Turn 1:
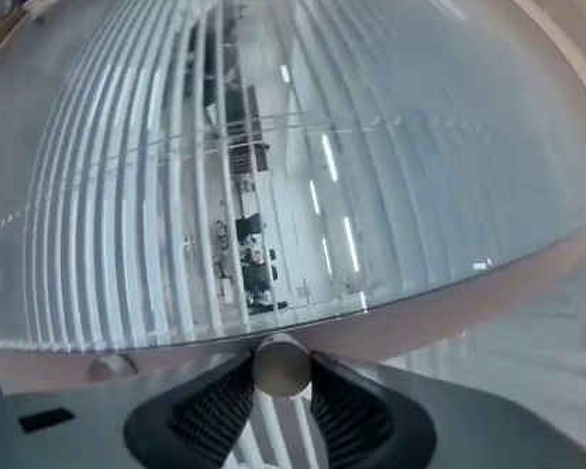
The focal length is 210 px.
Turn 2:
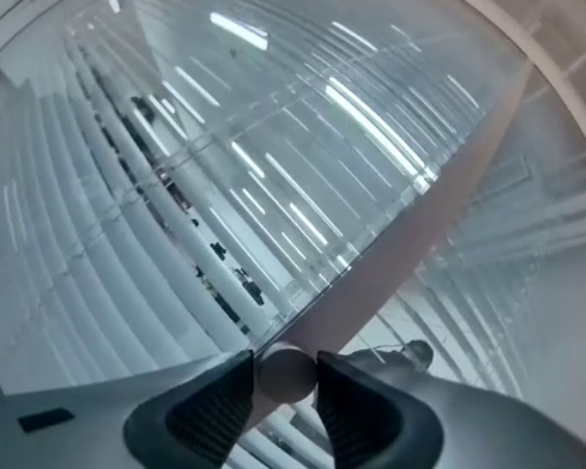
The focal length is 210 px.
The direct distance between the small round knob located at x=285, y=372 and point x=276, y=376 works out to five millimetres.
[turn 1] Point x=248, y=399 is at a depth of ninety-five millimetres.
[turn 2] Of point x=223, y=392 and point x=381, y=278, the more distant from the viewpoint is point x=381, y=278.
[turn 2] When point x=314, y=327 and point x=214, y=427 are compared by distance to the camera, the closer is point x=214, y=427.
